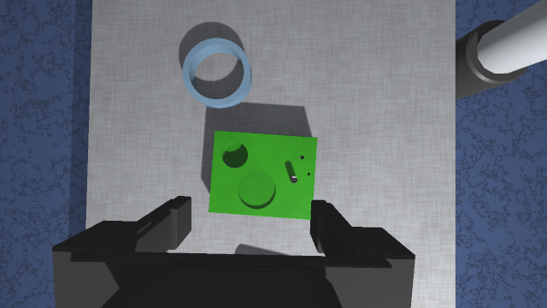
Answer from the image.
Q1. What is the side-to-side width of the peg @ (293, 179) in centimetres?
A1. 0.9

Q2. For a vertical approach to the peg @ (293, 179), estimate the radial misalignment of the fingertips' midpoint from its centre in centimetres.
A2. 3.8

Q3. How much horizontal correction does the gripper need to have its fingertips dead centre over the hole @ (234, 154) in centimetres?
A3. 5.6

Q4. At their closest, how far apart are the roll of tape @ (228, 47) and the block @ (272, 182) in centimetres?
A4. 3.5

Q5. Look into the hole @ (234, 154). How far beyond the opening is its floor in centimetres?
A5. 1.8

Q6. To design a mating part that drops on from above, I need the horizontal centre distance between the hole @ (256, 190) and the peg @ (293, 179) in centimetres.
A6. 4.9

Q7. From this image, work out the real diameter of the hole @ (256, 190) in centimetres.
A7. 4.9

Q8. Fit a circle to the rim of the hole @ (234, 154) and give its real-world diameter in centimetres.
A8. 3.4

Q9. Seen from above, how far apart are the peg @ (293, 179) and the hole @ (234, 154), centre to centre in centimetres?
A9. 8.2

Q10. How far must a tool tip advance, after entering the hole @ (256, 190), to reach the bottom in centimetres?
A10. 0.3

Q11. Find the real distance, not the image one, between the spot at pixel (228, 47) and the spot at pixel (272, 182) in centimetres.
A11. 19.5

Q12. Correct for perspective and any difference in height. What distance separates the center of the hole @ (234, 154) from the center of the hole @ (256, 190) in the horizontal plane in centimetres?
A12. 5.4

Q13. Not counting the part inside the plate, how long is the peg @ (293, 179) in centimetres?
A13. 1.5

